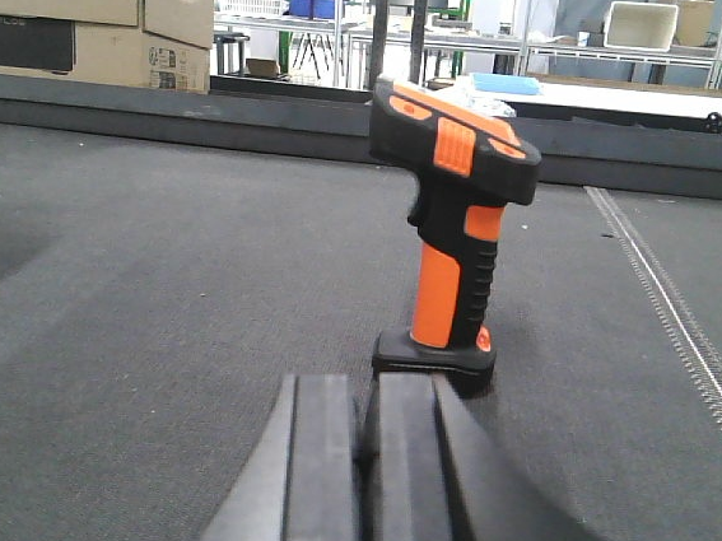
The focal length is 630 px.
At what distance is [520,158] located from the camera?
0.335 m

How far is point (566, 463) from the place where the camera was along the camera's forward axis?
0.342 metres

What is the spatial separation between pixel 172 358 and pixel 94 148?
1.988 ft

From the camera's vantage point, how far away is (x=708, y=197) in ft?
2.743

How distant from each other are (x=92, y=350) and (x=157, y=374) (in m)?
0.056

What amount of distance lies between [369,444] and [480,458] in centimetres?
1.6

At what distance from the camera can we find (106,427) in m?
0.346

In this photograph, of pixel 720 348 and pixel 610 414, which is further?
pixel 720 348

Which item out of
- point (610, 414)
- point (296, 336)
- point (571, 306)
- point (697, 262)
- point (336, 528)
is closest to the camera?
point (336, 528)

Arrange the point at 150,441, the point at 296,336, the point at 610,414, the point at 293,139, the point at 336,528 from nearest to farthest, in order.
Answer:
1. the point at 336,528
2. the point at 150,441
3. the point at 610,414
4. the point at 296,336
5. the point at 293,139

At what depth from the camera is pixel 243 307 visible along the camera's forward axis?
484 mm

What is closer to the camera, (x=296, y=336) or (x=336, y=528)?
(x=336, y=528)

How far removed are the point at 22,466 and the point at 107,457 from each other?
4.0 centimetres

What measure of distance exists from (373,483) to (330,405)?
0.063ft

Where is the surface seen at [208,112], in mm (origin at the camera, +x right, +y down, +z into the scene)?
(-229, -236, 929)

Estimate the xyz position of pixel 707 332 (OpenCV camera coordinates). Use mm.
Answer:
(267, 48, 488)

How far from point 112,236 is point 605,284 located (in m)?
0.462

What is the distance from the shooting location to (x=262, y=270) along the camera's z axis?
0.550 metres

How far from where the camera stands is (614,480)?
1.093 feet

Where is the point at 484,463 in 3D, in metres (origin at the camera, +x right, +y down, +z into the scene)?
(0.017, 0.027, 0.090)

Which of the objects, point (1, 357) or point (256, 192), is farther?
point (256, 192)

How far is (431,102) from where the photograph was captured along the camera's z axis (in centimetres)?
33.7

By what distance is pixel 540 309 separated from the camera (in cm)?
51.0
